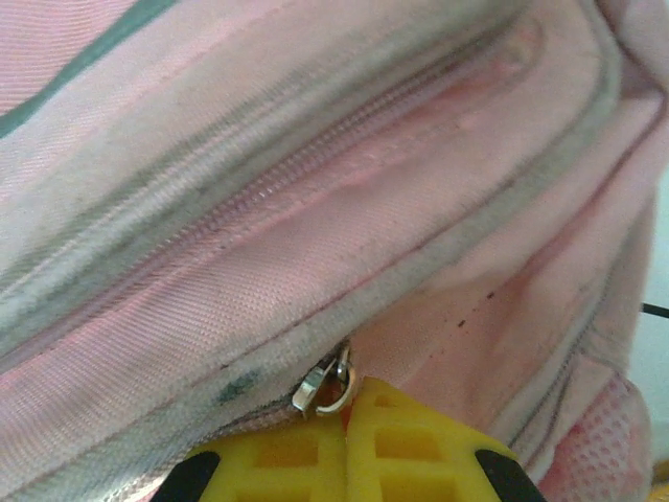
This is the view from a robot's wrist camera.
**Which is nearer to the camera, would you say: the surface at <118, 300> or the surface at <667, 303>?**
the surface at <118, 300>

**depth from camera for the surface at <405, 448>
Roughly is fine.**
3 in

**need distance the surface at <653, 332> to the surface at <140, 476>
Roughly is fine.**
8 in

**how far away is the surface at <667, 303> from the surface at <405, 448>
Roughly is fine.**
6 in

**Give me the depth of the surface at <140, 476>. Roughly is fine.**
3 in

